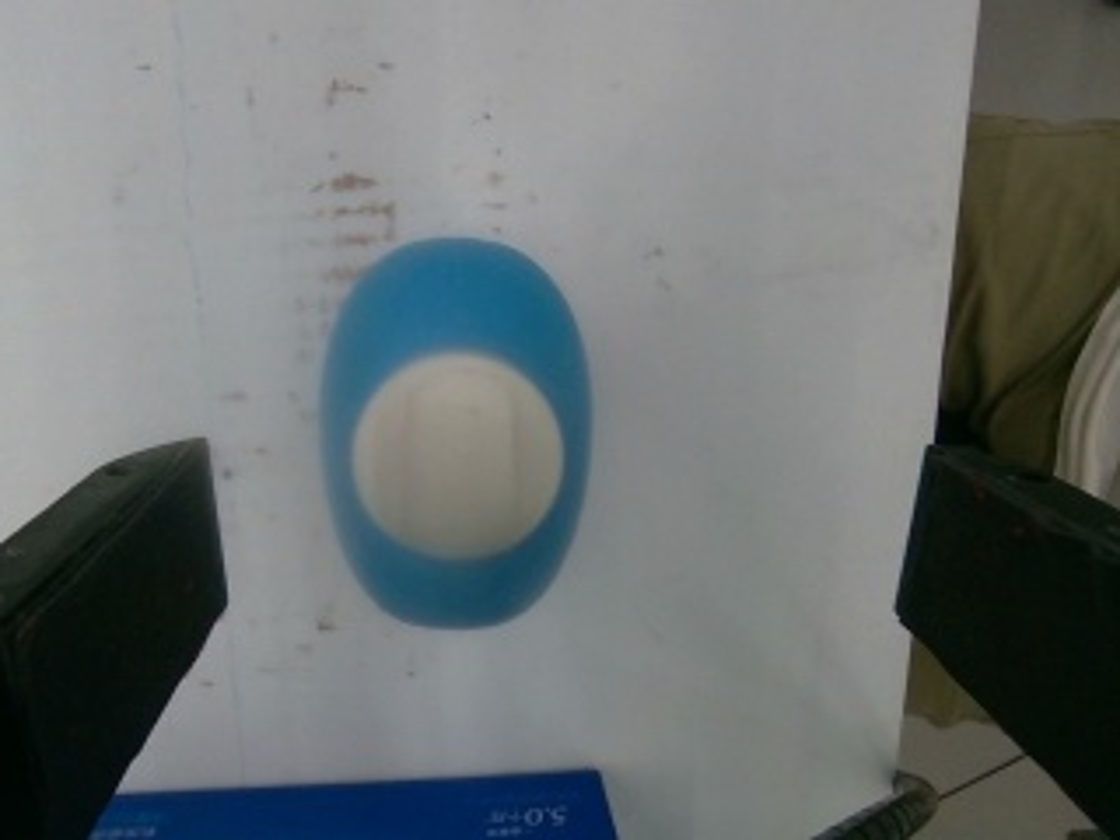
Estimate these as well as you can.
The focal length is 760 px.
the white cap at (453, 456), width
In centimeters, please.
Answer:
3.1 cm
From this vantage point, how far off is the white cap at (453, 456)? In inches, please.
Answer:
4.2 in
